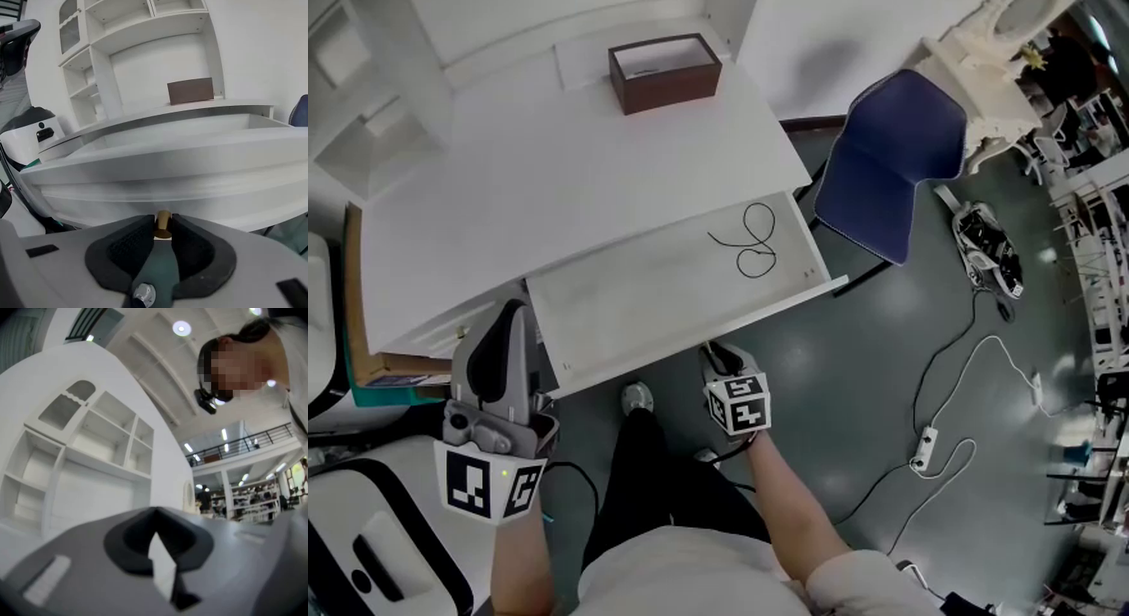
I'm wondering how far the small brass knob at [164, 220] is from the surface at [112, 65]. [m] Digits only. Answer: 1.00
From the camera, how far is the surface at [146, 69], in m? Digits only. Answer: 0.69
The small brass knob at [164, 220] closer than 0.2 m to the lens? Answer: yep
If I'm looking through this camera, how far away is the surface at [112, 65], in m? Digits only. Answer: 0.70
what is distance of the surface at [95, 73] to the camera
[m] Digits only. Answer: 0.54
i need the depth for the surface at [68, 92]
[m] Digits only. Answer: 0.62
